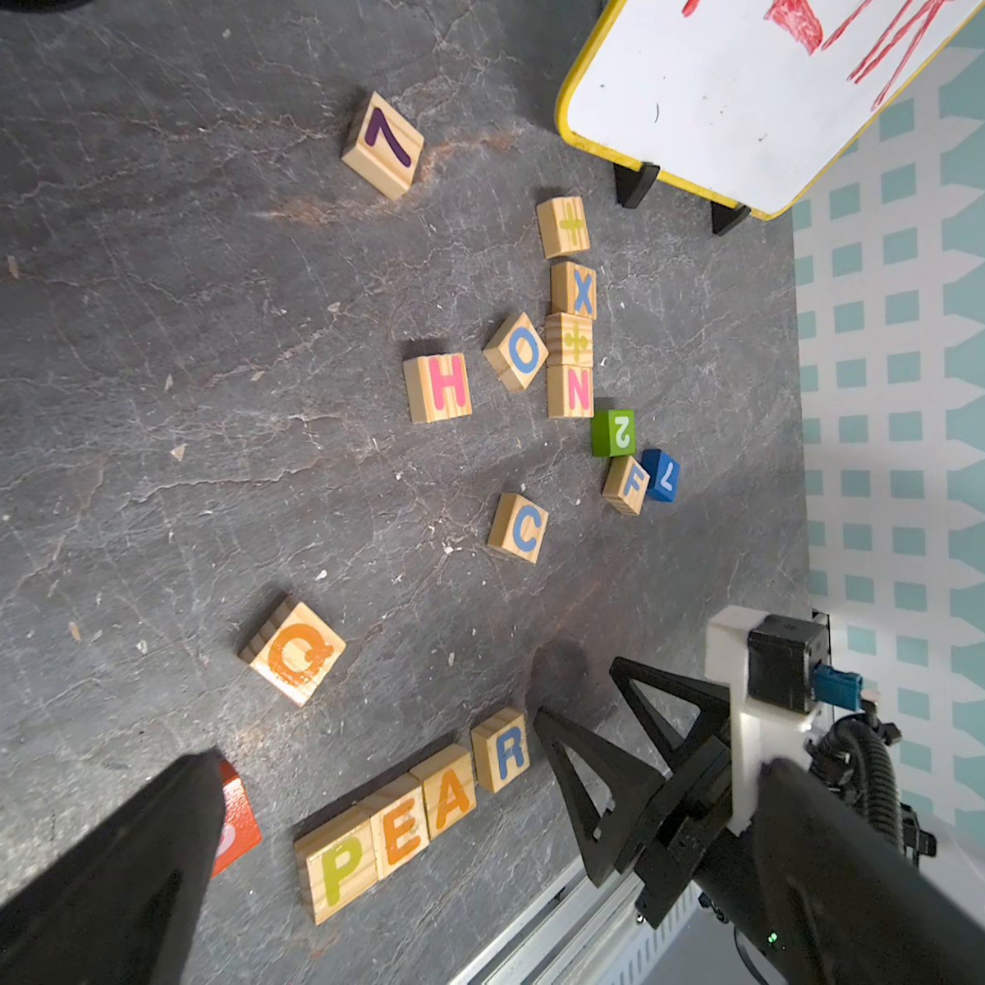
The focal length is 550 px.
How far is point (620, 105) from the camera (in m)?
0.319
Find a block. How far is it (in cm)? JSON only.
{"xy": [386, 141], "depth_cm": 25.2}
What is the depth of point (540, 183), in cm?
34.1
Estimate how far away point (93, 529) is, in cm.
19.1
